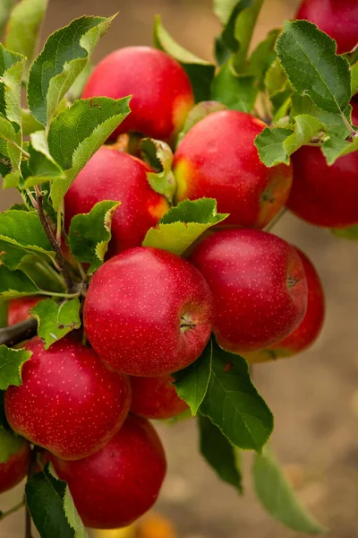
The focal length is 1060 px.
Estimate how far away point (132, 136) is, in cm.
70.9
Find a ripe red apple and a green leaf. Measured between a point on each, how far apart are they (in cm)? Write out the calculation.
Ripe red apple: at (148, 312), depth: about 58.3 cm
Green leaf: at (81, 136), depth: about 57.5 cm
Difference across the image: about 10.2 cm
Depth difference = 58.3 - 57.5 = 0.8 cm
Total distance = sqrt(difference across the image^2 + depth difference^2) = sqrt(10.2^2 + 0.8^2) = 10.2 cm
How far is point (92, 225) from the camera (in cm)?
61.6
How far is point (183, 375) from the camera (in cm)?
62.4
